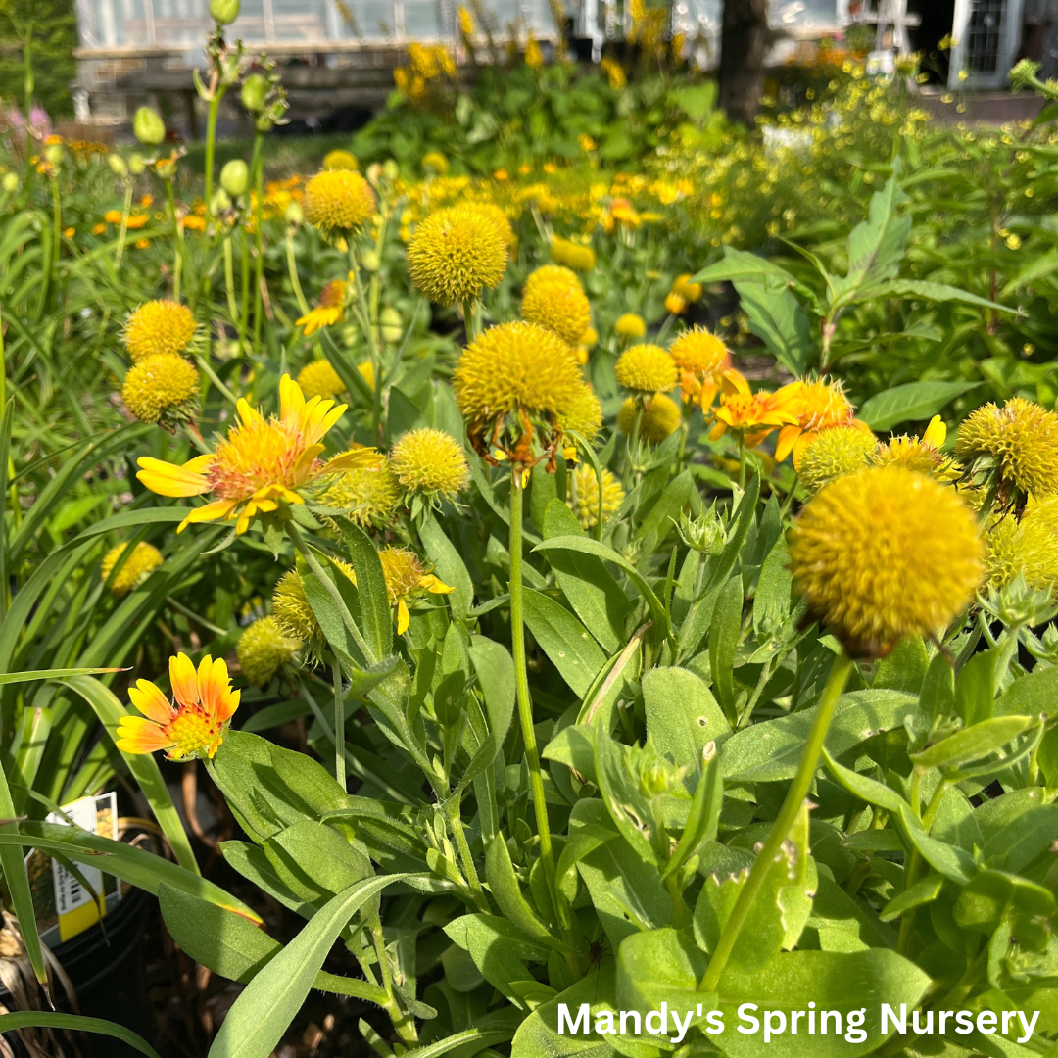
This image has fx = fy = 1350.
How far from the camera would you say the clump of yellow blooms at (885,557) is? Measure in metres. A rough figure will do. Estimated at 0.22 metres.
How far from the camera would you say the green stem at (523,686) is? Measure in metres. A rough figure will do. Estimated at 0.30 metres.
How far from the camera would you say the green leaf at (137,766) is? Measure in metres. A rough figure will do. Estimated at 0.40 metres.
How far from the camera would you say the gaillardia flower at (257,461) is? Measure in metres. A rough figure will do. Estimated at 0.29 metres.
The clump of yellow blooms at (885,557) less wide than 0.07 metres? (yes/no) yes
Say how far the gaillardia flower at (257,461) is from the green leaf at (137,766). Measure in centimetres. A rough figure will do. 14 centimetres or so.
